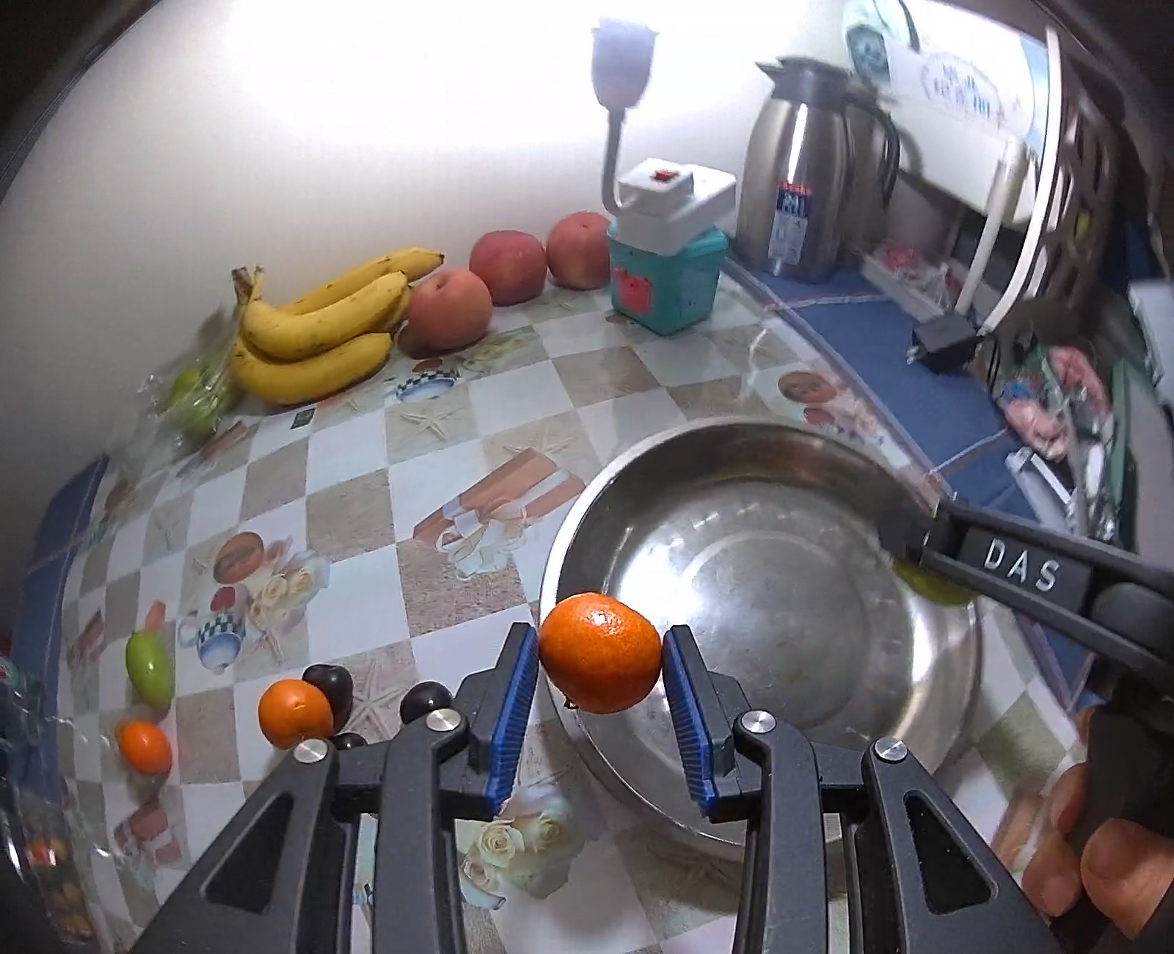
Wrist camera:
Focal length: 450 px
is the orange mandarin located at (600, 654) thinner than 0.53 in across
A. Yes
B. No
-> B
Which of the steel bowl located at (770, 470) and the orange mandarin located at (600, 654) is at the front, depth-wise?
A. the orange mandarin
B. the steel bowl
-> A
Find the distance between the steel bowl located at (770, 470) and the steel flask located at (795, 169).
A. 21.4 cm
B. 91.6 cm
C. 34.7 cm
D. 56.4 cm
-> C
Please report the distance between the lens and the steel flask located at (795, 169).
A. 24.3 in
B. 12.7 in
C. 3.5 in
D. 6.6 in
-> B
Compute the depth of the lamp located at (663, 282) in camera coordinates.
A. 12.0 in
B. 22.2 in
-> A
